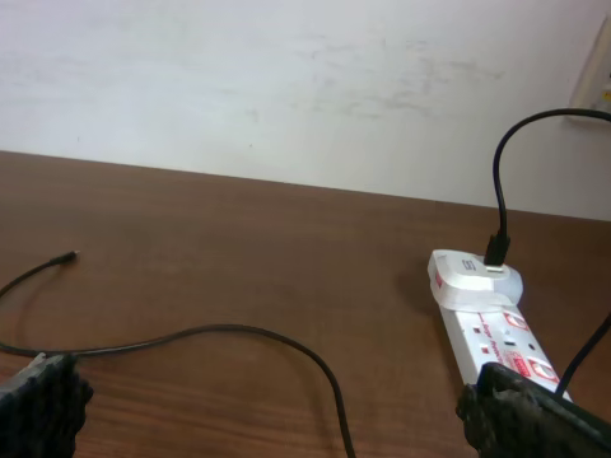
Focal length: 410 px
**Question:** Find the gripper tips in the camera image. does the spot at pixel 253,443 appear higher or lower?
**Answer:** Lower.

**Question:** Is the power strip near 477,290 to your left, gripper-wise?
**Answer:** No.

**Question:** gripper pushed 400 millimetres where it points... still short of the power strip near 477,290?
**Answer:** No.

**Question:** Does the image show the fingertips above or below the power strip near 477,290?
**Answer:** Below.

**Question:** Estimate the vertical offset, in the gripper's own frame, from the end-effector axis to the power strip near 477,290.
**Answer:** Down by 120 millimetres.

